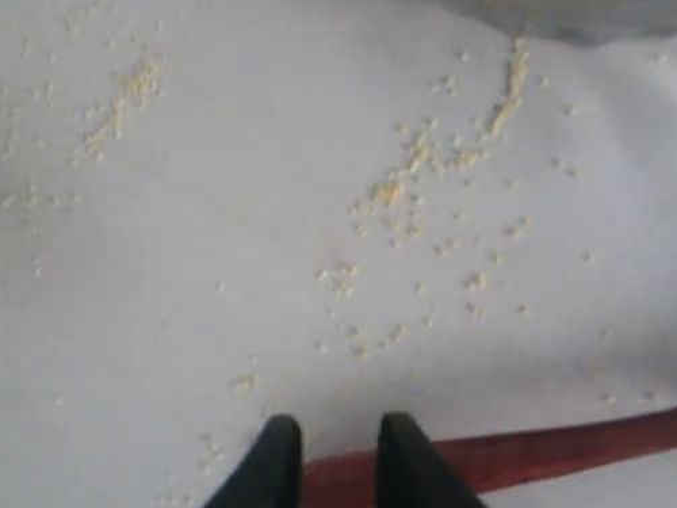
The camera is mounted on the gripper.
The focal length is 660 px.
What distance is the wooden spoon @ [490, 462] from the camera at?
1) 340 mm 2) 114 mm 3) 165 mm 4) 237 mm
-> 3)
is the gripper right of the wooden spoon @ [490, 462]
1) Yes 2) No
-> 2)
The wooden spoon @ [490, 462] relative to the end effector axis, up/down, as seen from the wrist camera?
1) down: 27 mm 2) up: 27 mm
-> 1)
